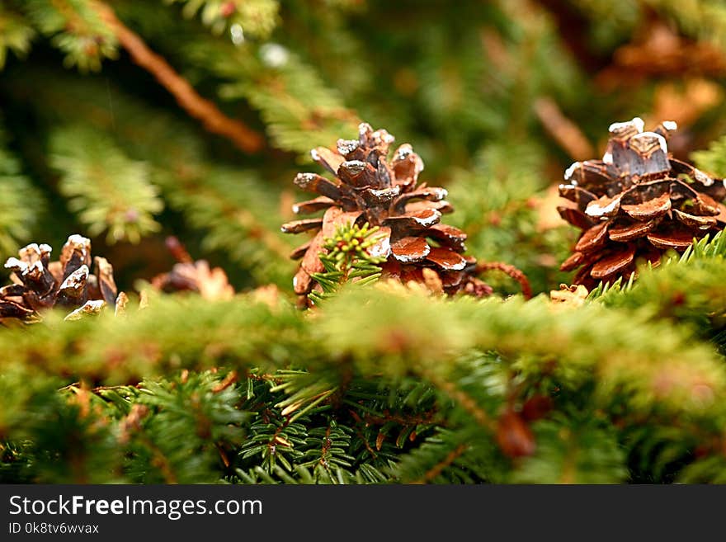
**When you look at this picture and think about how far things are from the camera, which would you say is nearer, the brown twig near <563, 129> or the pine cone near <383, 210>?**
pine cone

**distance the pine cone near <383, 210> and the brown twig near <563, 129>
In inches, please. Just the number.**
7.5

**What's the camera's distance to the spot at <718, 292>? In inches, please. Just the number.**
7.8

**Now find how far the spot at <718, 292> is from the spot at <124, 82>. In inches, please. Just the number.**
9.3

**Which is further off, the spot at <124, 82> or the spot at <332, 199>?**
spot at <124, 82>

